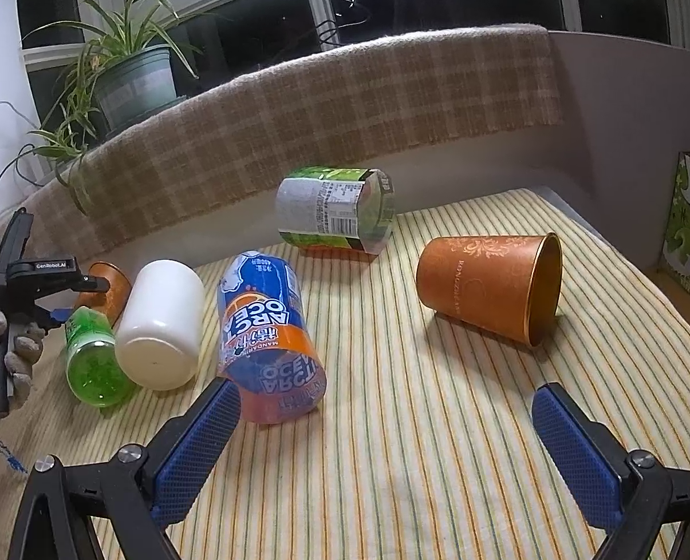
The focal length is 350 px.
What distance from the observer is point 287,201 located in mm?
329

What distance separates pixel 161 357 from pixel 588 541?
29.4cm

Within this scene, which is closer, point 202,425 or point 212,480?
point 202,425

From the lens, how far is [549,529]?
0.115 meters

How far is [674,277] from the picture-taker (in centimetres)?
46.1

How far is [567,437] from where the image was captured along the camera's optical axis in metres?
0.075

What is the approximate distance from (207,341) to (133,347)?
0.084 metres

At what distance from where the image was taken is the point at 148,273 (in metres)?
0.280

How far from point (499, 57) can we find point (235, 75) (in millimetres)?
967

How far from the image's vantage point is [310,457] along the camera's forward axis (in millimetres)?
191

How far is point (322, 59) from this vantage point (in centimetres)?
31.7

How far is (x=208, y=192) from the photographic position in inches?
15.39

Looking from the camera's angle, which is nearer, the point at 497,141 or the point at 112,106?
the point at 497,141

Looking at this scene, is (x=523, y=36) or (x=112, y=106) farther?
(x=112, y=106)

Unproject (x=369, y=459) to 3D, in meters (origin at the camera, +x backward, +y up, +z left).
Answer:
(-0.181, -0.102, -0.012)

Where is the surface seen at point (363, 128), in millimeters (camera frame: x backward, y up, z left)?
(-364, 167, -18)

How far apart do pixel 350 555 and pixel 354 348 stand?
146 mm
